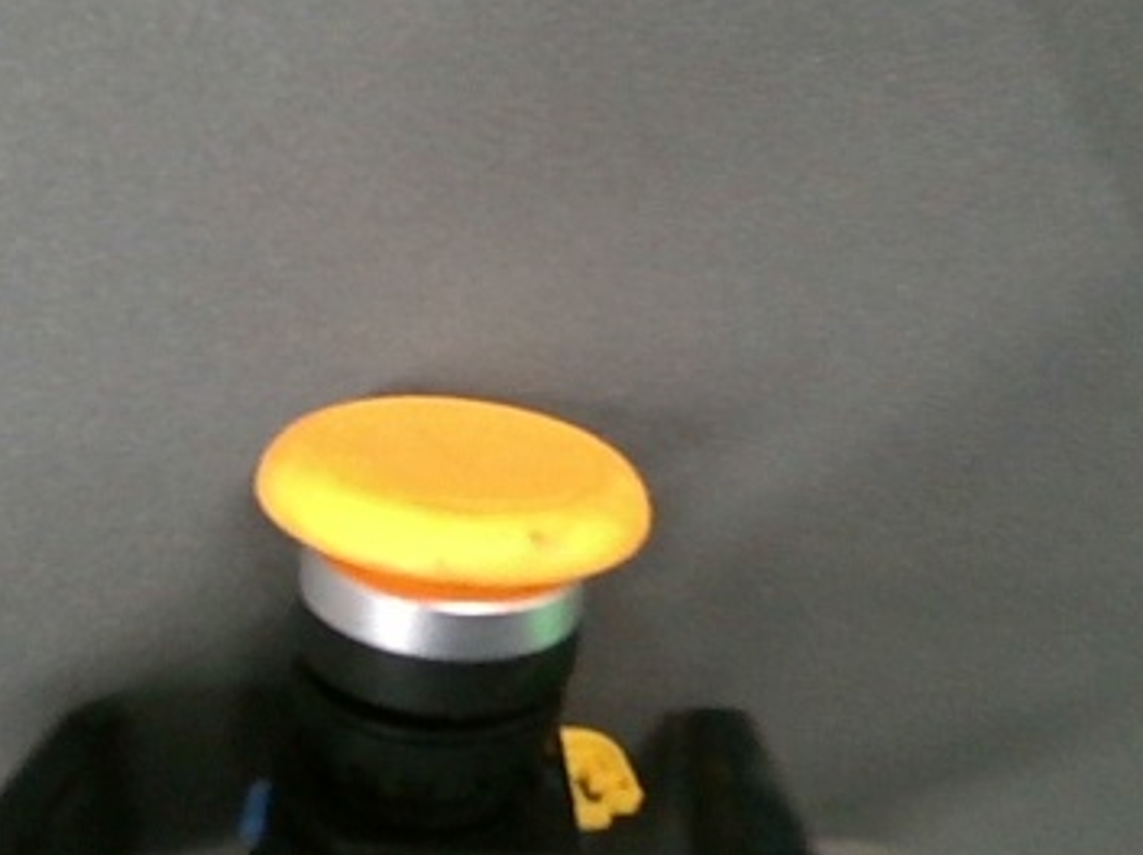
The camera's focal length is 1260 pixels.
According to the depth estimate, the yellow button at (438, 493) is 12.2 cm from the camera.
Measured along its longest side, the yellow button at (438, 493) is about 4.0 cm.
